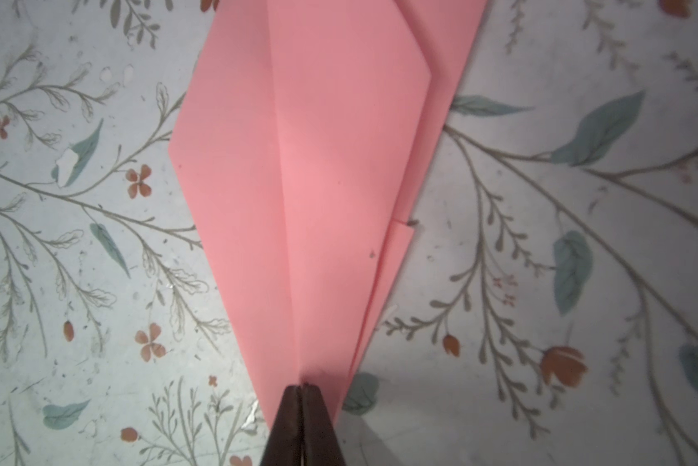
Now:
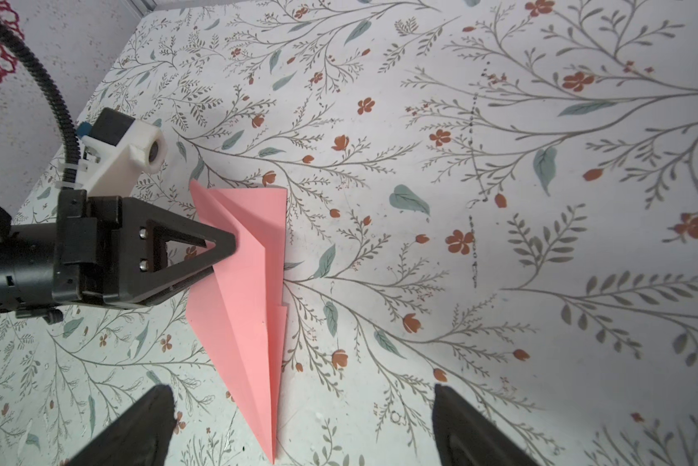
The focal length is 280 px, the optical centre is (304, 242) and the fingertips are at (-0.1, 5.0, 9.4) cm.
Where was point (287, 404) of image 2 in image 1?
[400, 405]
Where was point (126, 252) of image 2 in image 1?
out of view
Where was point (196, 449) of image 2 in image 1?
[182, 402]
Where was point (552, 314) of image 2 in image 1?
out of view
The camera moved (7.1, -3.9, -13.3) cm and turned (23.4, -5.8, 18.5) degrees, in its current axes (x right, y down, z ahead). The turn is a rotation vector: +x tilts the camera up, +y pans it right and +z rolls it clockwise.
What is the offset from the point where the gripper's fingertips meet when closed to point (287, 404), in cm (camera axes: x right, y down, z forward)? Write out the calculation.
In image 1: (400, 405)
Lens distortion: small
With the camera's turn undone = (400, 405) rotated by (-23.4, 5.8, -18.5) degrees = (578, 564)
Disparity in x = 578 − 287 = 291 px
Pixels from centre = 578 − 304 = 274 px
Depth = (focal length × move right − pixels from centre × move ahead) ÷ disparity = (280 × 7.1 − 274 × (-13.3)) ÷ 291 = (1988 − (-3644.2)) ÷ 291 = 5632.2 ÷ 291 = 19.4 cm
Right of the camera ≈ -1.2 cm
Down from the camera ≈ 10.6 cm
From the fingertips = (right, down, depth) − fingertips = (-1.2, 10.6, 19.4) − (-0.1, 5.0, 9.4) = (-1.1, 5.6, 10.0) cm
Would closing now pinch that exact spot? no
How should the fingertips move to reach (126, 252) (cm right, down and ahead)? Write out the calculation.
In image 1: out of view, so can't triangulate
Depth ≈ 18.3 cm
Right of the camera = (x − centre x) × depth ÷ focal length = (126 − 304) × 18.3 ÷ 280 = -11.6 cm
Down from the camera = (y − centre y) × depth ÷ focal length = (252 − 242) × 18.3 ÷ 280 = 0.7 cm
From the fingertips = (right, down, depth) − fingertips = (-11.6, 0.7, 18.3) − (-0.1, 5.0, 9.4) = (-11.5, -4.3, 8.9) cm
Would closing now pinch that exact spot? no
